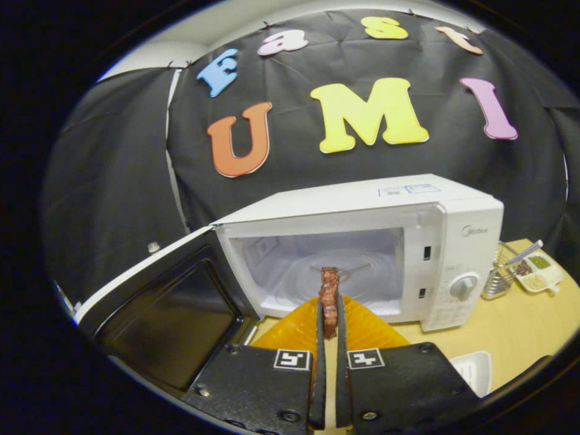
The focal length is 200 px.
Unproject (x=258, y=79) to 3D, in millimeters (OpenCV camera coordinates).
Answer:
(-161, -637, 593)

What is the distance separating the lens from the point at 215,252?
288 millimetres

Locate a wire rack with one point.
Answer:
(499, 279)

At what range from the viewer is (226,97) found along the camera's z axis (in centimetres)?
65.7

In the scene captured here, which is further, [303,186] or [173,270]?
[303,186]

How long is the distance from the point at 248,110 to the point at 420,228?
741 millimetres

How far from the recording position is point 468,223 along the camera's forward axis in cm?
14.0

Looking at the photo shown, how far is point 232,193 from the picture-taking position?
74.9 centimetres

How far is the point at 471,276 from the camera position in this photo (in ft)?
0.486

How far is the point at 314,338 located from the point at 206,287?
8.91 inches

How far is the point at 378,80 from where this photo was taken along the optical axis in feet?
1.487

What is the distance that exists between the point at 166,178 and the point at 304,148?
2.207ft

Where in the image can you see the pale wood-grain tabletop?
[515, 326]

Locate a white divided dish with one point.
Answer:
[539,272]

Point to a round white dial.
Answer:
(463, 286)

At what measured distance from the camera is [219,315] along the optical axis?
0.260 meters

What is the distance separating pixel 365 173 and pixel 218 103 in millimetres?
714

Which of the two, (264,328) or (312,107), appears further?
(312,107)

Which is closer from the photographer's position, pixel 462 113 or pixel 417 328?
pixel 417 328

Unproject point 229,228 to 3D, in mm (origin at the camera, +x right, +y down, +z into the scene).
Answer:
(-97, 20, 301)

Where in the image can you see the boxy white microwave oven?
(357, 254)

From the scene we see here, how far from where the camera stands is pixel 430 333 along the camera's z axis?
0.657ft
